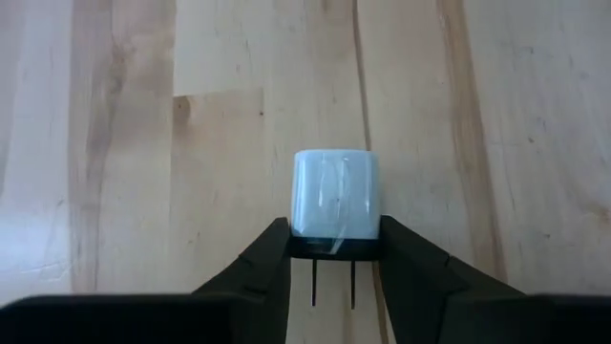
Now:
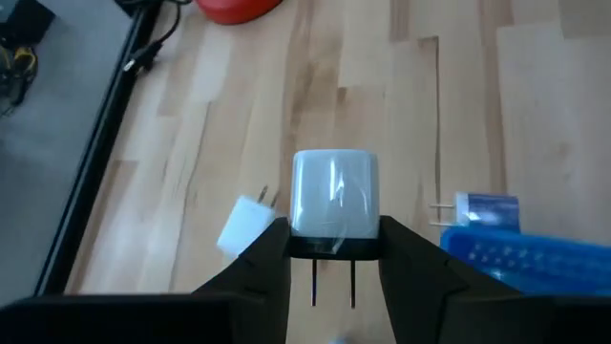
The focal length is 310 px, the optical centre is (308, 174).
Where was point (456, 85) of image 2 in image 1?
[398, 88]
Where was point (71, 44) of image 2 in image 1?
out of view
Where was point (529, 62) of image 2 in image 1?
[524, 37]
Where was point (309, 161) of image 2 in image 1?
moved
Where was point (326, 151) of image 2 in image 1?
moved
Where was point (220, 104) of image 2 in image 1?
out of view
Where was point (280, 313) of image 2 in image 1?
on the gripper
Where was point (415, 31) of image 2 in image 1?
out of view
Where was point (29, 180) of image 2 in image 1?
out of view
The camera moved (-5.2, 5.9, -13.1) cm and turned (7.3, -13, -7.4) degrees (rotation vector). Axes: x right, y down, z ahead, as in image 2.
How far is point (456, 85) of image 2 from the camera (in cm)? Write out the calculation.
In image 1: (398, 88)
Lens distortion: small
With the camera's turn undone = (398, 88) rotated by (-7.3, 13, 7.4) degrees = (486, 141)
Shift in y = 141 - 85 = 56 px
Pixels from centre = 141 - 174 = -33 px
Depth = (focal length * move down - pixels from centre * move ahead) / shift = (310 * 5.9 - (-33) * (-13.1)) / 56 = (1829 - 432.3) / 56 = 1396.7 / 56 = 24.9 cm
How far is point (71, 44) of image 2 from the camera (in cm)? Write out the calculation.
In image 1: out of view, so can't triangulate
Depth ≈ 221.5 cm
